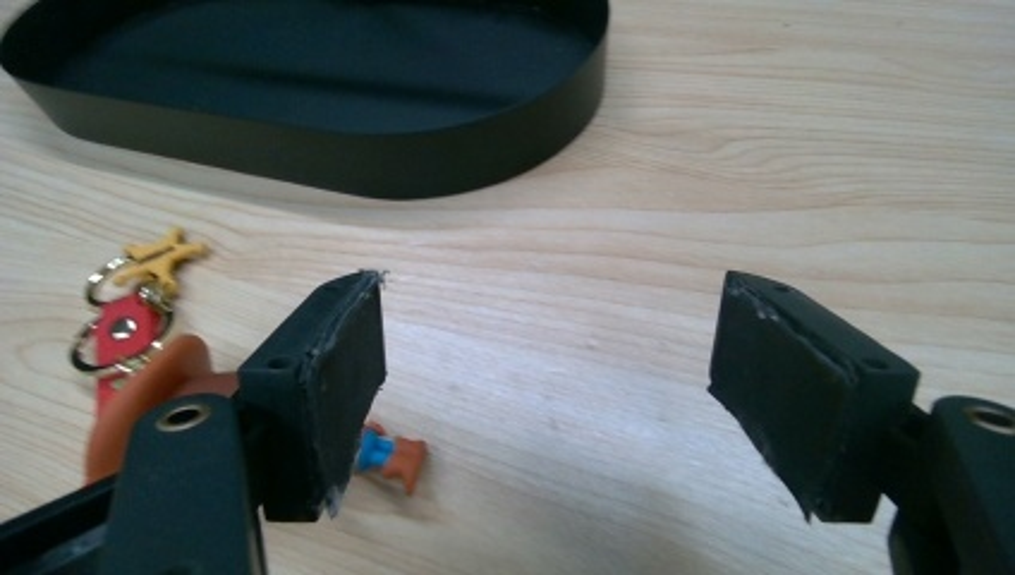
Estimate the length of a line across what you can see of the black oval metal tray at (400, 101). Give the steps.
True span ≈ 24.2 cm
Edge pixels: (34, 99), (599, 99)
Span in pixels = 599 - 34 = 565 px
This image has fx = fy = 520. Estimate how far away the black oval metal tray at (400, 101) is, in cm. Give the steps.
Depth = focal length · true span / span in pixels = 520 · 24.2 / 565 = 22.3 cm
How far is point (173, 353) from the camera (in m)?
0.119
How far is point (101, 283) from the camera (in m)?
0.182
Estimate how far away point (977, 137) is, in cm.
18.6
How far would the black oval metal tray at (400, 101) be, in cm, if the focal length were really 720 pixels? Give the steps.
Depth = focal length · true span / span in pixels = 720 · 24.2 / 565 = 30.8 cm
